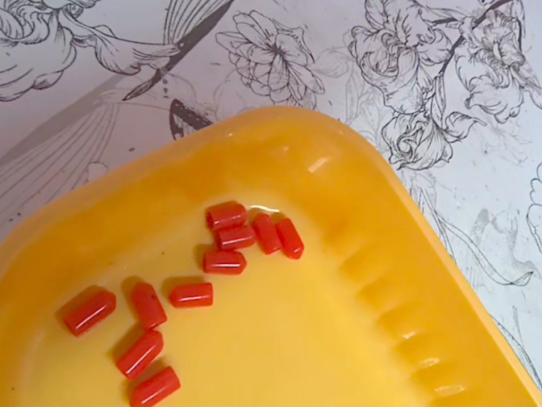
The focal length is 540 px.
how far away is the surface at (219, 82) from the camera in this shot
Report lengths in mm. 295 millimetres
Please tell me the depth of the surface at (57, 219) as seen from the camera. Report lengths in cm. 17.9 centimetres
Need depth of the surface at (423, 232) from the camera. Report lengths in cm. 22.4 centimetres
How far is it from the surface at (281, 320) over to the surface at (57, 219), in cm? 11.4 centimetres
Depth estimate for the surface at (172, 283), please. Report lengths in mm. 246 millimetres
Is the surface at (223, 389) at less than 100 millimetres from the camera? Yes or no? no
